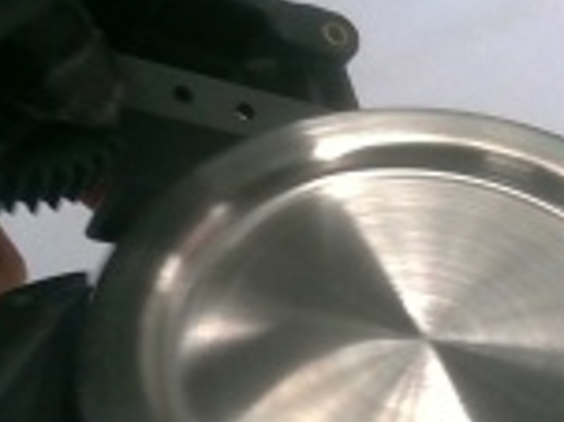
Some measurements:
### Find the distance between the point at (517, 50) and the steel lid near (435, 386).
~34.6 centimeters.

